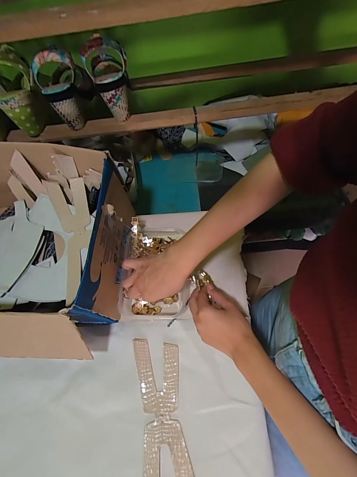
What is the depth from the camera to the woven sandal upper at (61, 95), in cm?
50.3
